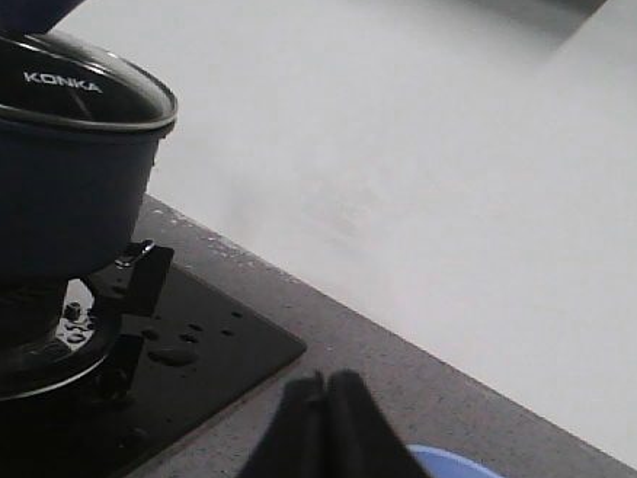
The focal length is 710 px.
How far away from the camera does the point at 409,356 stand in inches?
21.55

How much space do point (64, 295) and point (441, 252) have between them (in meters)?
0.29

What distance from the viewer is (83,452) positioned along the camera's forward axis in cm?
34.1

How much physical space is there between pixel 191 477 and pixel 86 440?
0.176 feet

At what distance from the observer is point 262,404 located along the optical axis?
0.43 meters

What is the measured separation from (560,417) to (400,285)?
157 mm

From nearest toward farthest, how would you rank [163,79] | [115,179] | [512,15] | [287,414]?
[287,414] < [115,179] < [512,15] < [163,79]

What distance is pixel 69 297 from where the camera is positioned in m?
0.42

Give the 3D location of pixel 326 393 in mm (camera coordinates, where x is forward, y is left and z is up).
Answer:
(106, -1, -23)

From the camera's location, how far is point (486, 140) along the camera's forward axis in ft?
1.72

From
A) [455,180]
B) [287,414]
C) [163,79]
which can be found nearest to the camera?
[287,414]

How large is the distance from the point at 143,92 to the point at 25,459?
7.36 inches

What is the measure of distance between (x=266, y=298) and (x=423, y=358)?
0.13 meters

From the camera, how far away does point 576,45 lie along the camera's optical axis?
48.6cm

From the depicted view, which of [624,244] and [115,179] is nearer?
[115,179]

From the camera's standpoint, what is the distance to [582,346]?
1.732 feet

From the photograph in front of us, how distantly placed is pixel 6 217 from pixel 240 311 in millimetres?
222

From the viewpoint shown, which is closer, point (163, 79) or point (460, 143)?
point (460, 143)

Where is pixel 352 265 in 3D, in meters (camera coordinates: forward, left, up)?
(0.590, -0.028, -0.022)

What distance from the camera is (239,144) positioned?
0.61 metres

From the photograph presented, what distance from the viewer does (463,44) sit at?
0.52 m

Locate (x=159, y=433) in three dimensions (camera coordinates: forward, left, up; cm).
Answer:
(37.0, 8.2, -10.0)

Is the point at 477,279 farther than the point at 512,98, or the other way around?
the point at 477,279
